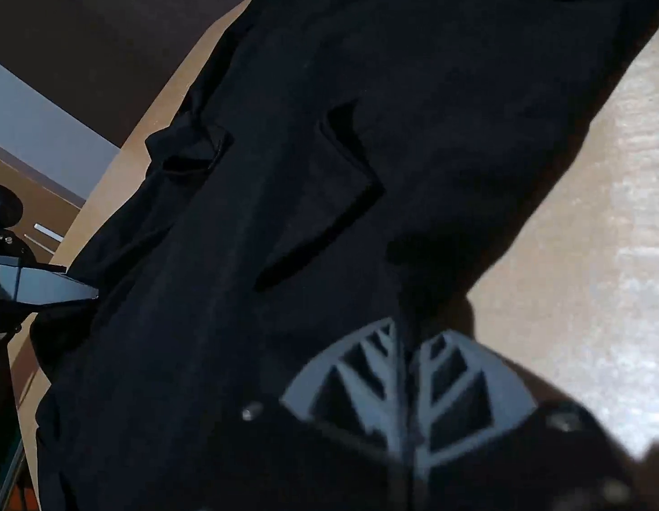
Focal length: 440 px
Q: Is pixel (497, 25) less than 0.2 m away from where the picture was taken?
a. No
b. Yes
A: b
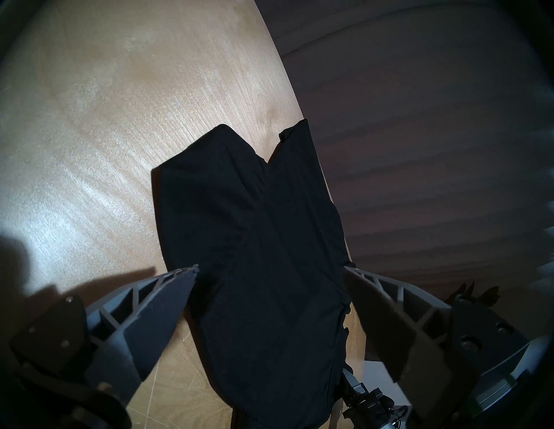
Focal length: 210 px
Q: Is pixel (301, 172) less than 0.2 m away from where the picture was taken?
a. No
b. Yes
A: a
